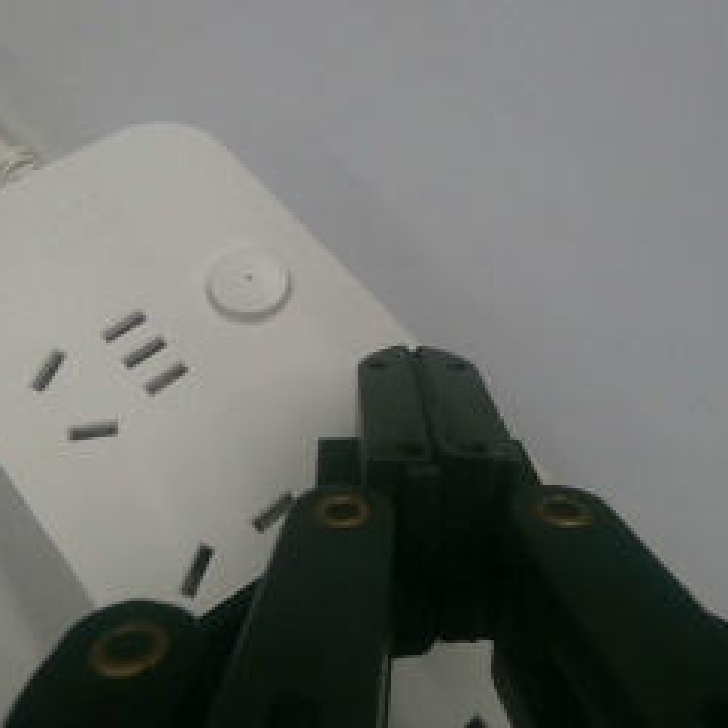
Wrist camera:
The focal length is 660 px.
Can I get the width of the round button seen at column 247, row 283? Tell me briefly.
=> 1.4 centimeters
Tell me the distance from the camera to the round button seen at column 247, row 283. Tell me briefly.
=> I'd say 11.7 centimeters.
